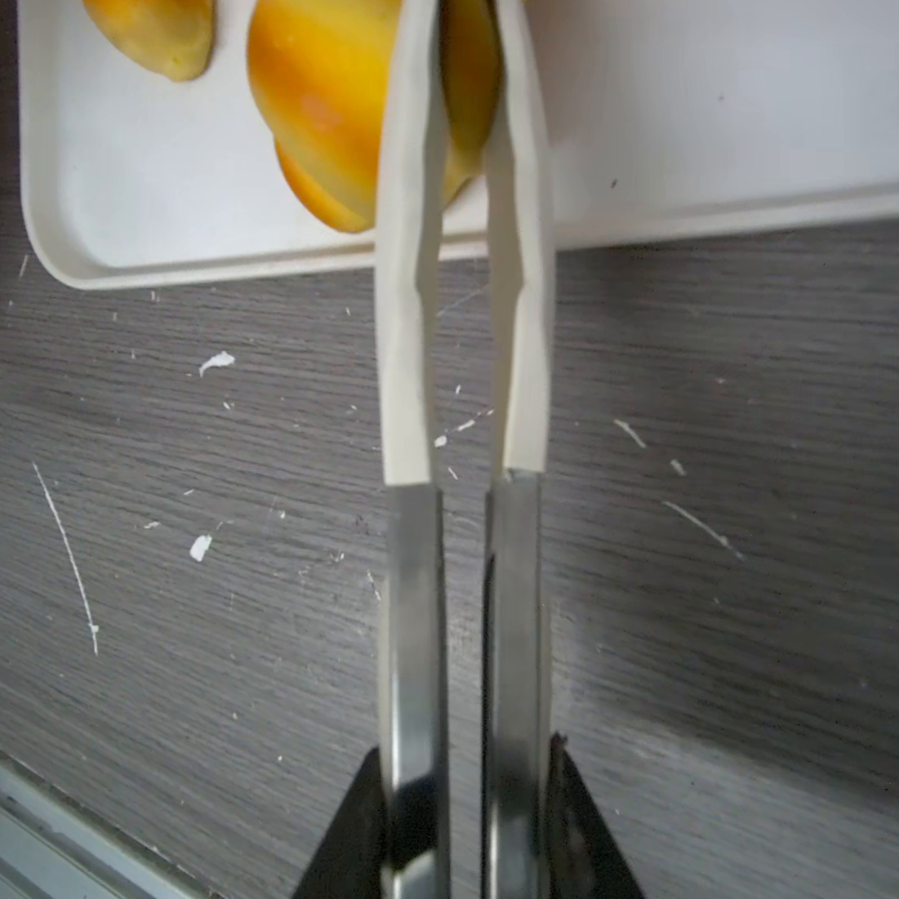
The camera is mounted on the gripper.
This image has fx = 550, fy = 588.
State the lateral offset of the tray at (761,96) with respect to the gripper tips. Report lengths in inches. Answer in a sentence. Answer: The side offset from the fingertips to the tray at (761,96) works out to 2.6 inches to the right.
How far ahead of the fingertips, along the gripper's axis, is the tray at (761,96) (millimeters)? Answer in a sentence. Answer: To be level with the tray at (761,96), the gripper must still advance 76 millimeters.
